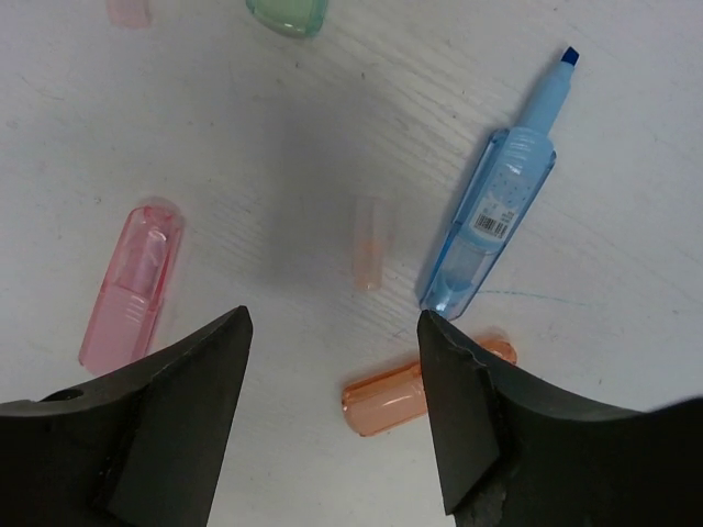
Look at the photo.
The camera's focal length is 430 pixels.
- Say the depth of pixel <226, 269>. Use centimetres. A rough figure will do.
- approximately 19 cm
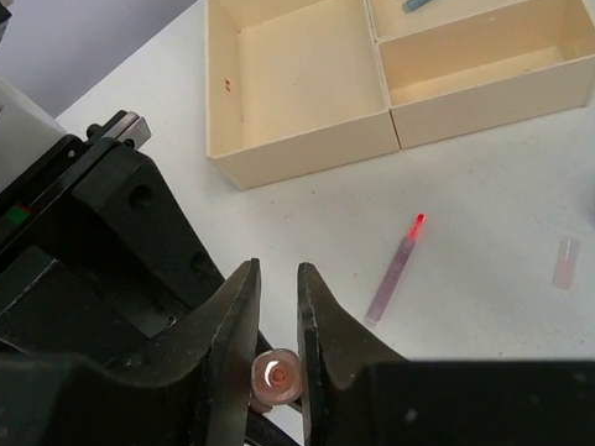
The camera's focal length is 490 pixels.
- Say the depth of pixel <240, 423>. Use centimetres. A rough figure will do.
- approximately 10 cm
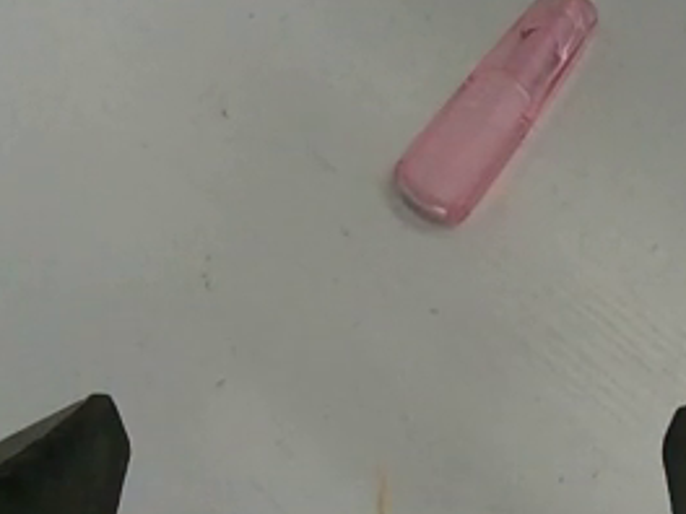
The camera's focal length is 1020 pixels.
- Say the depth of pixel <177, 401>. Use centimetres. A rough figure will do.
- approximately 33 cm
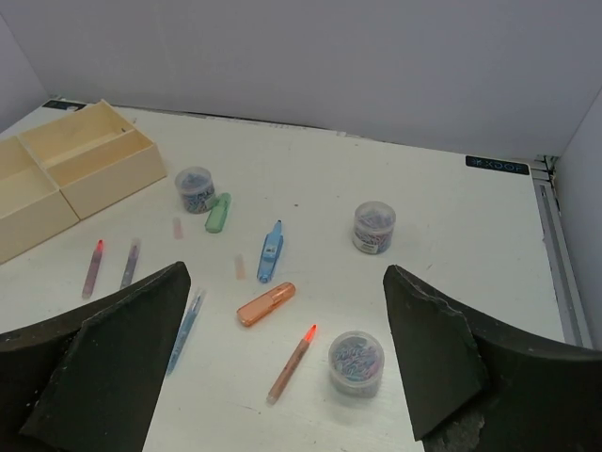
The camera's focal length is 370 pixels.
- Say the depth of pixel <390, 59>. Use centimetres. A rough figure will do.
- approximately 66 cm
